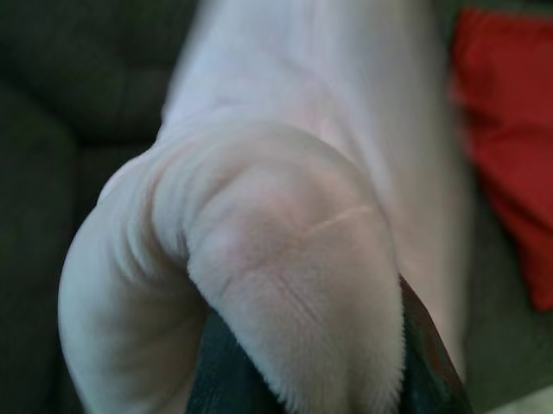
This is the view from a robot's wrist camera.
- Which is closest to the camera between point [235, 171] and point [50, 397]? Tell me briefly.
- Point [235, 171] sits closer.
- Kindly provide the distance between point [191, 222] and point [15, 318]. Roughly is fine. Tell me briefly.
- Around 34 cm.
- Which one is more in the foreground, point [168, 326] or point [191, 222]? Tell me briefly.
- I'd say point [191, 222].
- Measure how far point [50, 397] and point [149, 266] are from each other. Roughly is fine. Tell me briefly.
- About 33 cm apart.
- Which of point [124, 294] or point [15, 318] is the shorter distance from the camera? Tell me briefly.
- Point [124, 294], it seems.
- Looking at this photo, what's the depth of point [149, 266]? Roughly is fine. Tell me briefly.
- Maybe 8 cm.
